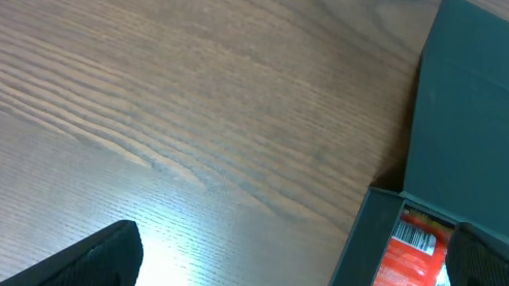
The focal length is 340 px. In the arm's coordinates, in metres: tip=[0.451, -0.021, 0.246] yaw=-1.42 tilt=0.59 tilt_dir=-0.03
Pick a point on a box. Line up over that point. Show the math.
Box: pixel (494, 176)
Where the gripper would land: (260, 182)
Gap right in the image ≈ 0.219 m
Gap up in the image ≈ 0.010 m
Image right, in the arm's axes = (cos(yaw), sin(yaw)) = (cos(-1.42), sin(-1.42)) = (0.150, -0.989)
Image up, in the arm's axes = (-sin(yaw), cos(yaw)) = (0.989, 0.150)
Move = gap right × image right + gap up × image up = 0.219 × (0.150, -0.989) + 0.010 × (0.989, 0.150) = (0.043, -0.215) m
Goal = tip + move = (0.451, -0.021) + (0.043, -0.215) = (0.494, -0.236) m
Length of the move = √(0.043² + (-0.215)²) = 0.219 m
Already lined up (within 0.02 m)? 0.219 ≥ 0.02, so no
